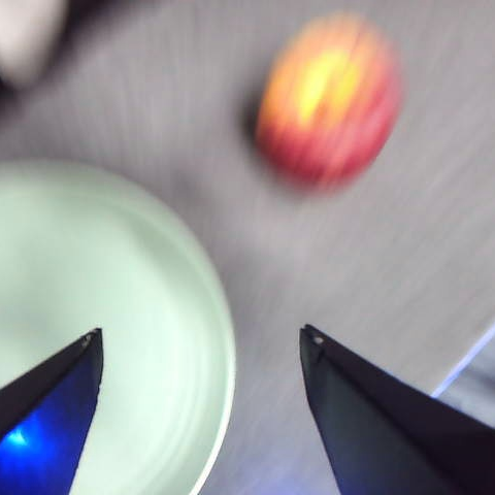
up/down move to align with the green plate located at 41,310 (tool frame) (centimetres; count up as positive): -5.1
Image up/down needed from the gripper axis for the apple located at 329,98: up
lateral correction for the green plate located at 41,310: left
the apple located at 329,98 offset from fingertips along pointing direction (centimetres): 12.0
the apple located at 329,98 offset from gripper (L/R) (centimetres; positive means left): -6.0
